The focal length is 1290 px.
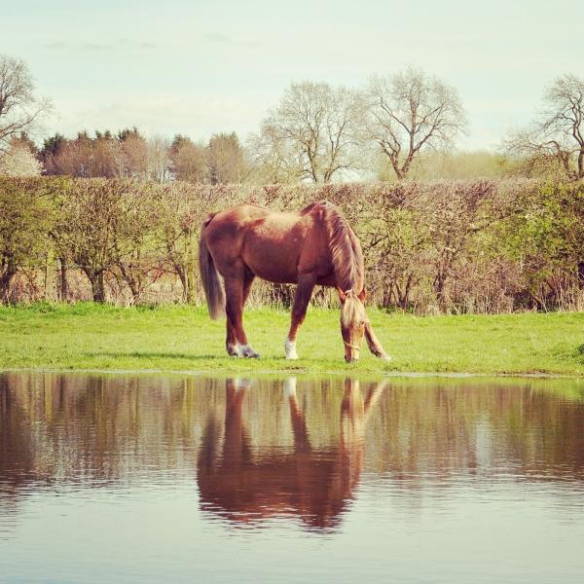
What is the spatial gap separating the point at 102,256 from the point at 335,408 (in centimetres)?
1587

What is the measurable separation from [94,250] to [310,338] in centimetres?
823

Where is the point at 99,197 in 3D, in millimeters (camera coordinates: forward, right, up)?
(28781, -4274, 2110)

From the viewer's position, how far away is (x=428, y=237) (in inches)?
1110

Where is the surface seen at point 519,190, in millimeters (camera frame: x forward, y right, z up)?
(28797, 5055, 2263)

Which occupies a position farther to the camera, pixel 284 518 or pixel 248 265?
pixel 248 265

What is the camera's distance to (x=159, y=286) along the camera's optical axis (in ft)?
94.5

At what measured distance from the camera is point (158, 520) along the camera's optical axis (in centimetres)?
768

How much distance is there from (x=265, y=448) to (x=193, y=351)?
9.29m

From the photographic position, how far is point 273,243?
63.2 feet

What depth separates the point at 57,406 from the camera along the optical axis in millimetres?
13711

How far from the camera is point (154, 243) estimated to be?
94.8 ft

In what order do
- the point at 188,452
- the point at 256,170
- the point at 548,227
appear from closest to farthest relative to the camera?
the point at 188,452 → the point at 548,227 → the point at 256,170

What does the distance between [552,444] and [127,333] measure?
43.3 ft

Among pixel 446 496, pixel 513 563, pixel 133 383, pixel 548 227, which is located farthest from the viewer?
pixel 548 227

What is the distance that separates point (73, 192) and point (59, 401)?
1527cm

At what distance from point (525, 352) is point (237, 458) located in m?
9.98

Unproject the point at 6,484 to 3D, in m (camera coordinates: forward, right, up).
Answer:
(8.86, -1.95, -1.32)

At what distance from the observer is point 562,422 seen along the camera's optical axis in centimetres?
1241

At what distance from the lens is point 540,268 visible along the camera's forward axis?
27906 millimetres

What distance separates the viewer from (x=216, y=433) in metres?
11.6

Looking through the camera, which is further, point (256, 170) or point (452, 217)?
point (256, 170)
